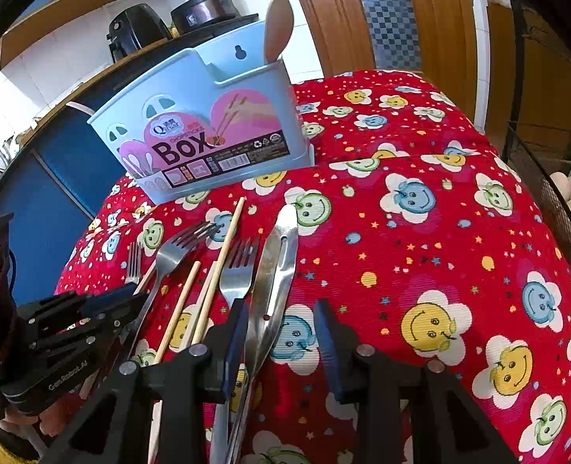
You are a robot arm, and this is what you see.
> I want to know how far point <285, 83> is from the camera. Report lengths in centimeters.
15.7
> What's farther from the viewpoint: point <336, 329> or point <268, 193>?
point <268, 193>
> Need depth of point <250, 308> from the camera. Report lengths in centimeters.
13.5
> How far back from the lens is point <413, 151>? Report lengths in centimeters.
18.7
